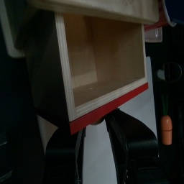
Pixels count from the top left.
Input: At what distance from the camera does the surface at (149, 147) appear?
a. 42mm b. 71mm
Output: b. 71mm
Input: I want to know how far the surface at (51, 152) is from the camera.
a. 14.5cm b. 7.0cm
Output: b. 7.0cm
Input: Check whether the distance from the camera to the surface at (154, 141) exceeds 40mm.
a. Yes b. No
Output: a. Yes
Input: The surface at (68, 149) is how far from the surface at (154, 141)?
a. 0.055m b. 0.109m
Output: a. 0.055m
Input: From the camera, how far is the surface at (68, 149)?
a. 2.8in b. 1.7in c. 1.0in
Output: a. 2.8in
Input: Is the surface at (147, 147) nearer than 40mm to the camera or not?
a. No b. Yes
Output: a. No
